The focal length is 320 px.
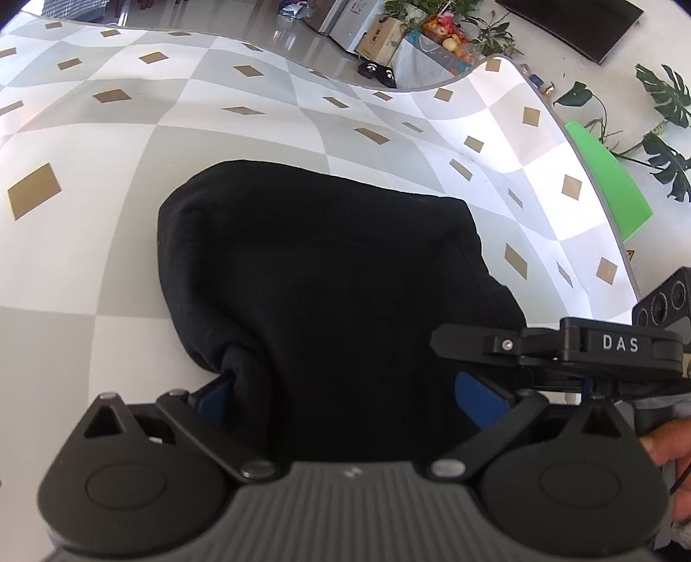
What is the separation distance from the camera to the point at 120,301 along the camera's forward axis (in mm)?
141

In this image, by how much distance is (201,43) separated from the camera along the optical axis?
42.5cm

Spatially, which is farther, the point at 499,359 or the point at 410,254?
the point at 410,254

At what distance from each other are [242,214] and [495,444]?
0.156 metres

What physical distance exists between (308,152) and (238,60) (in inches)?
13.54

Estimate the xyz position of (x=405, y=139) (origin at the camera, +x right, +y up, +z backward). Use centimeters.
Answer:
(8.1, 24.1, -44.4)

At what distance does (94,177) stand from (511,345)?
28.8 cm

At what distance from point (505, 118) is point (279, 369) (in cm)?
77.6

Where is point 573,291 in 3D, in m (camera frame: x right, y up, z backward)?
(0.383, 0.012, -0.463)

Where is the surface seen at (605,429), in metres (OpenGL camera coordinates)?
(0.076, -0.039, -0.069)

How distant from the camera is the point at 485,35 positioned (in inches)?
54.04

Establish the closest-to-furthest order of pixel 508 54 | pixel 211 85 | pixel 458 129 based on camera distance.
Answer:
pixel 211 85 < pixel 458 129 < pixel 508 54

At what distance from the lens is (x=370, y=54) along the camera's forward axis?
1.735 m

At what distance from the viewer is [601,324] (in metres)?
0.109

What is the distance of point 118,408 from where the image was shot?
72 millimetres

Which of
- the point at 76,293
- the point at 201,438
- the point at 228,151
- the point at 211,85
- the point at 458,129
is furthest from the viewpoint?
the point at 458,129

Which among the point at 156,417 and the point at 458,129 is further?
the point at 458,129

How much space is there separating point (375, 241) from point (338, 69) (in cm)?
204.1

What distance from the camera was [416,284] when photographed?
0.599 ft

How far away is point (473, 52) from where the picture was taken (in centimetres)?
139.4

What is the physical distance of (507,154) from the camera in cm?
63.0

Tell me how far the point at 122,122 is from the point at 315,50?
7.523 feet

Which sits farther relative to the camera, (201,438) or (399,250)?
(399,250)
